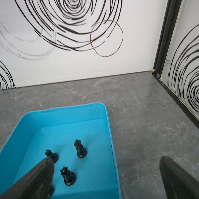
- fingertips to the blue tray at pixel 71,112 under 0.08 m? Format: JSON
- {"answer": false}
